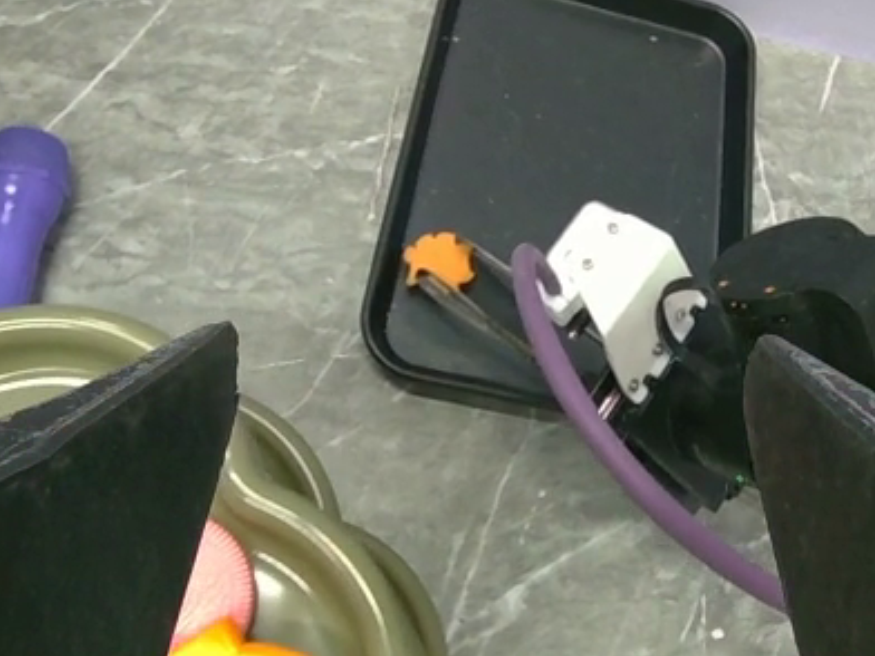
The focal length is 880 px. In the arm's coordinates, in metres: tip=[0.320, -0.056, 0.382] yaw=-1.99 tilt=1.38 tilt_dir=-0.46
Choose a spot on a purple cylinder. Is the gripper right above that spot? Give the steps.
Purple cylinder: at (23, 172)
Spot straight below the gripper: (346, 592)
Gap right in the picture: about -0.203 m
Gap up in the picture: about 0.203 m
Picture right, in the arm's axes = (cos(yaw), sin(yaw)) = (cos(-1.99), sin(-1.99)) = (-0.407, -0.913)
Picture up, in the arm's axes = (-sin(yaw), cos(yaw)) = (0.913, -0.407)
Move = gap right * picture right + gap up * picture up = -0.203 * (-0.407, -0.913) + 0.203 * (0.913, -0.407) = (0.268, 0.103) m
Target = tip + move = (0.320, -0.056) + (0.268, 0.103) = (0.588, 0.047) m
Length of the move = sqrt(0.268^2 + 0.103^2) = 0.287 m
Lined up (within 0.02 m)? 0.287 >= 0.02, so no
